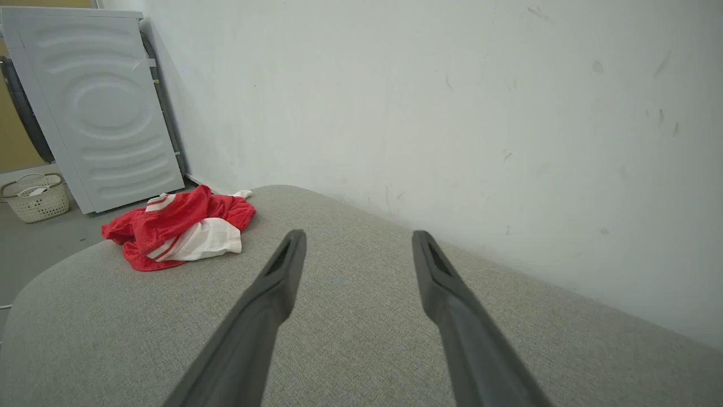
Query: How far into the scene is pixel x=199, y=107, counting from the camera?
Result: It's 1202 mm away.
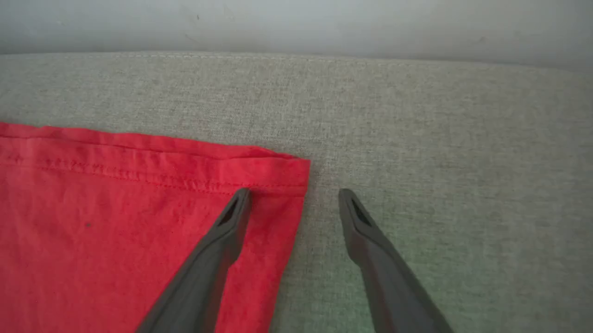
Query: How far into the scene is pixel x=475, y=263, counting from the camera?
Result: It's 116 mm away.
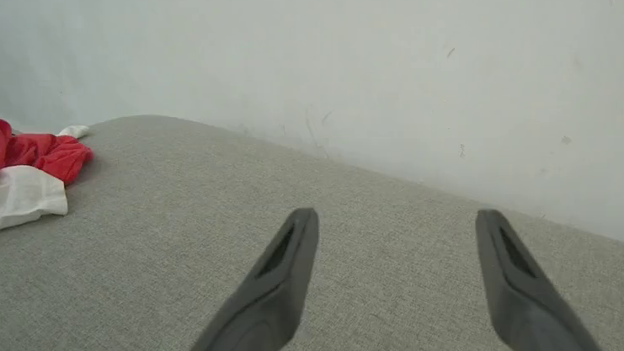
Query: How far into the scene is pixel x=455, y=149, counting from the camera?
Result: It's 533 mm away.
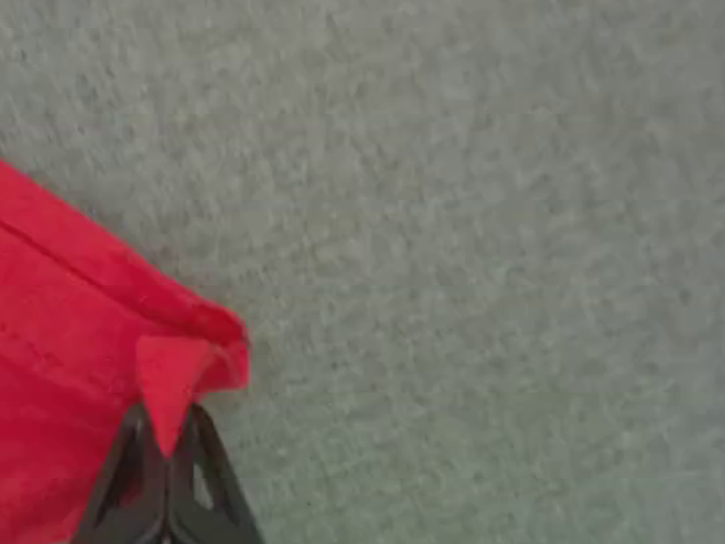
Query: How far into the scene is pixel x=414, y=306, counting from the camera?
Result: It's 114 mm away.
